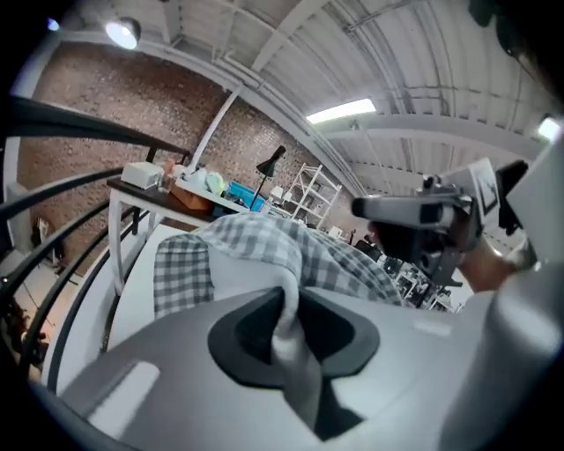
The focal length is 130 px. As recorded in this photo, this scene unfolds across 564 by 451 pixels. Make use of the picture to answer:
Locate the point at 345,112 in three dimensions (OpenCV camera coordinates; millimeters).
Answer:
(782, -1431, 1352)

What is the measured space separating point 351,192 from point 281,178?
2815 millimetres

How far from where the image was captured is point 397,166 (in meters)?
2.492

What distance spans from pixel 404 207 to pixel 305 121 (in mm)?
3063

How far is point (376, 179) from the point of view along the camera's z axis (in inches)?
141.62

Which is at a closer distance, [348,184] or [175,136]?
[175,136]

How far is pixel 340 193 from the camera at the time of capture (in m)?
4.260

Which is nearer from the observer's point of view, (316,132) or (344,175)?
(316,132)

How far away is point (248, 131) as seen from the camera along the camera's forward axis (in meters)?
2.332

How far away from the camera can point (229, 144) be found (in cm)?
227.5

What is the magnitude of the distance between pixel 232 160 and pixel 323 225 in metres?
3.406

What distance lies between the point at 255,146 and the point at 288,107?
1.026 metres

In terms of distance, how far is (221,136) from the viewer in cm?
214.7

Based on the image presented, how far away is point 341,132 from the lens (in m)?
2.141

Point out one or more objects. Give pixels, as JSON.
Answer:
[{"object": "table", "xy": [133, 304]}, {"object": "pillow", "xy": [248, 274]}]

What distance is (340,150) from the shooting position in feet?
10.882

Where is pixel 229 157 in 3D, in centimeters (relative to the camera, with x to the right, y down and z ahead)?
(-111.4, -129.4, 238.3)

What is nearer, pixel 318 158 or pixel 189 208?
pixel 189 208
